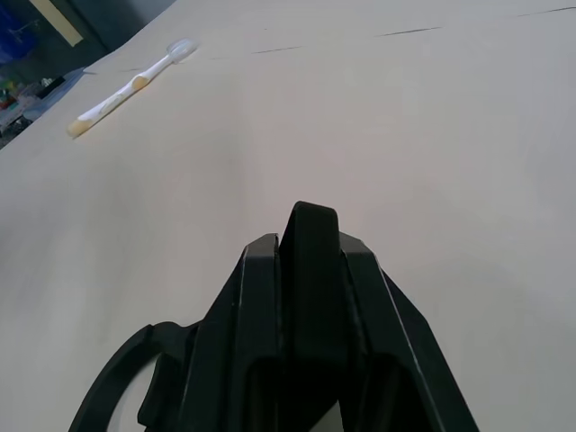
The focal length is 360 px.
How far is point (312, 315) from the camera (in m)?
0.06
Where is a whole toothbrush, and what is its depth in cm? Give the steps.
Location: (128, 87)
Opposite edges: (69, 132), (191, 41)
Apparent span = √((191 − 69)² + (132 − 41)²) = 152 px
Physical span ≈ 19.3 cm
Depth = focal length × physical span / apparent span = 360 × 19.3 / 152 = 45.7 cm
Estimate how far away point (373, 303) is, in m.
0.06
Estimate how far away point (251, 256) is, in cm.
7.5
